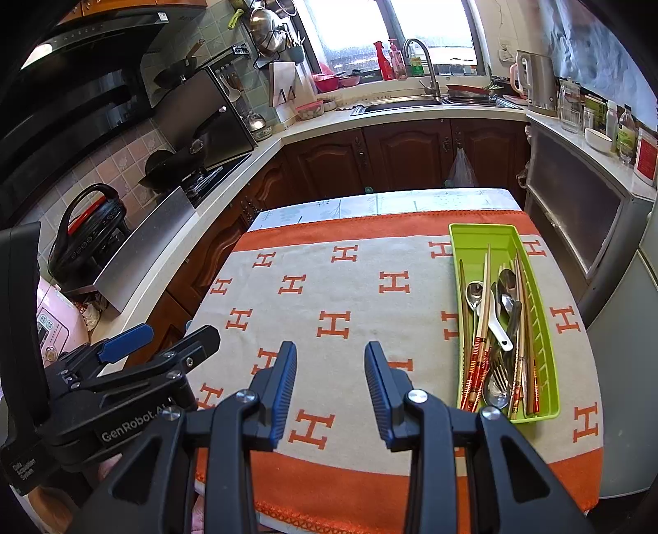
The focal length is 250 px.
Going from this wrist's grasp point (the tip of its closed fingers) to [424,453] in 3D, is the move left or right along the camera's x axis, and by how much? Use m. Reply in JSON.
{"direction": "right", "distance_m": 0.024}

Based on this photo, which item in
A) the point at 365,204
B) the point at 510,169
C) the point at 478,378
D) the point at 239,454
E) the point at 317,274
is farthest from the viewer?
the point at 510,169

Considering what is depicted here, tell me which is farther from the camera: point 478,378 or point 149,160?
point 149,160

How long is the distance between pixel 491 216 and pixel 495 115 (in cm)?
68.0

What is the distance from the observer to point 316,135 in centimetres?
92.2

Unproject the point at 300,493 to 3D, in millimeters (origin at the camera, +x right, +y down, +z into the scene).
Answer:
(-33, 234, 206)

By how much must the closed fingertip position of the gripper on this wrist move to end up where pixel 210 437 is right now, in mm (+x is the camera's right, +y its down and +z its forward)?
(-35, 8, -73)

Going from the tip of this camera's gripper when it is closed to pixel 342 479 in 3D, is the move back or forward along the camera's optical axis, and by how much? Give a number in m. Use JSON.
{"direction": "forward", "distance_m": 0.080}

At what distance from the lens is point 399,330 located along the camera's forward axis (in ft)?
1.047

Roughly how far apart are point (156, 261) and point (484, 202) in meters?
0.745

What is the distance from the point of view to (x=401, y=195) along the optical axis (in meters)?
0.544

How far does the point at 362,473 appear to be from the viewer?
20.9 cm

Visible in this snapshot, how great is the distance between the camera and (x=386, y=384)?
0.089 meters

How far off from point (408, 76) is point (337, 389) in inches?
61.10

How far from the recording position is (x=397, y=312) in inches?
13.35

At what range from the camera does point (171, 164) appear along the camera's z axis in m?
0.627

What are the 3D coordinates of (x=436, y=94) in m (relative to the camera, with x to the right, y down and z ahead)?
(0.566, -1.002, 0.963)

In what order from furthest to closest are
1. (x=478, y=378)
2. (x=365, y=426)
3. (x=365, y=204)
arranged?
(x=365, y=204) → (x=365, y=426) → (x=478, y=378)

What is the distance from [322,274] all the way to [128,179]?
0.987 meters

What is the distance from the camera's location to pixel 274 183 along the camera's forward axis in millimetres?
931

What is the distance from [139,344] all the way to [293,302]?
0.265 meters

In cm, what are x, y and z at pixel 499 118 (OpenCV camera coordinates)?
(67.7, -65.9, 66.6)

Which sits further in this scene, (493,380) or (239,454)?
(493,380)

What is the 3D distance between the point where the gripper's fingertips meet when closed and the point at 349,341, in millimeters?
207

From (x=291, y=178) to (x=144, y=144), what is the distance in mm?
742

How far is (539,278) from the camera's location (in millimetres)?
292
